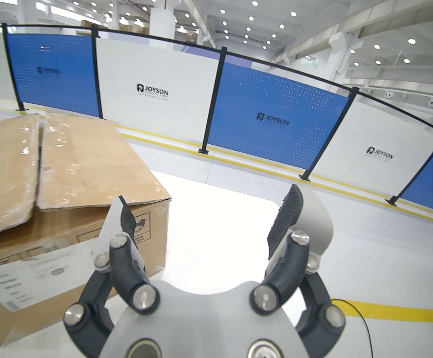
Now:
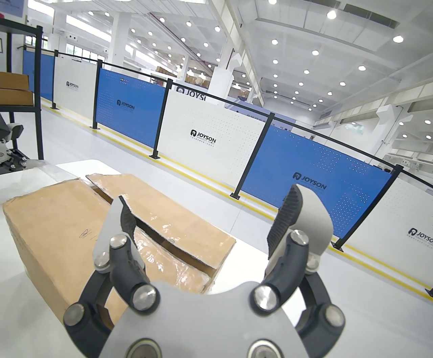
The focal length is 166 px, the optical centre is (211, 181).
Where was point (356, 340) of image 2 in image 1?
[331, 248]
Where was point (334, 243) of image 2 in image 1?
[302, 175]
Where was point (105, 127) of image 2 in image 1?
[34, 106]
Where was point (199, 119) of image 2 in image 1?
[143, 69]
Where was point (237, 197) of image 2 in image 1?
[206, 152]
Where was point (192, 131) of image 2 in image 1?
[139, 85]
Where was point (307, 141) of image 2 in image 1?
[267, 77]
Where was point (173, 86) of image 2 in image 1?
[102, 33]
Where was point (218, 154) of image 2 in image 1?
[176, 109]
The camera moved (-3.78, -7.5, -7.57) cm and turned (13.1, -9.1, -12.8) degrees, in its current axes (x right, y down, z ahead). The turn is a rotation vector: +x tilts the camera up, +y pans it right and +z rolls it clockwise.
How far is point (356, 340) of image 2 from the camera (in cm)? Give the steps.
In image 1: (331, 248)
Lens distortion: too large to triangulate
Estimated depth ≈ 100.5 cm
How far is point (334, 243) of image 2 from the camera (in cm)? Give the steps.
In image 1: (302, 175)
Lens distortion: too large to triangulate
Estimated depth ≈ 200.3 cm
